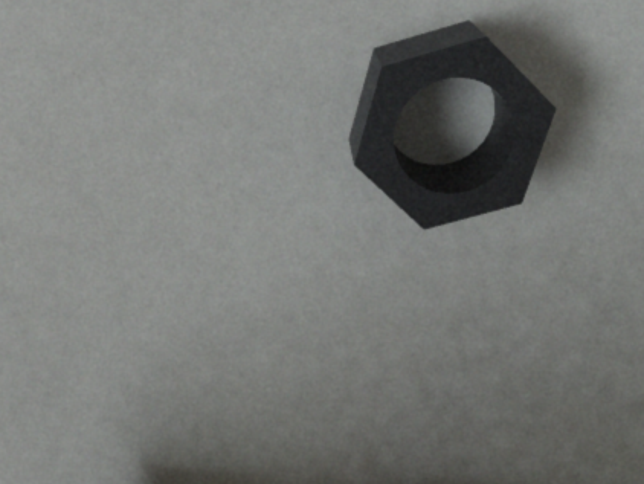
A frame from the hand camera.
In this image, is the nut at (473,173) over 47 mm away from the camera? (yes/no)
yes
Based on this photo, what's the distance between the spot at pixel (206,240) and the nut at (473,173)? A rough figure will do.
around 28 mm
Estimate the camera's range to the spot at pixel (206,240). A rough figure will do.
around 95 mm
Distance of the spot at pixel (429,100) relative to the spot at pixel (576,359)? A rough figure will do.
around 34 mm
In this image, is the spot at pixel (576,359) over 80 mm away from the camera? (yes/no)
yes
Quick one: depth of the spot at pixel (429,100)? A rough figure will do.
around 90 mm
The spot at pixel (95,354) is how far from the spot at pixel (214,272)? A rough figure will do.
around 17 mm
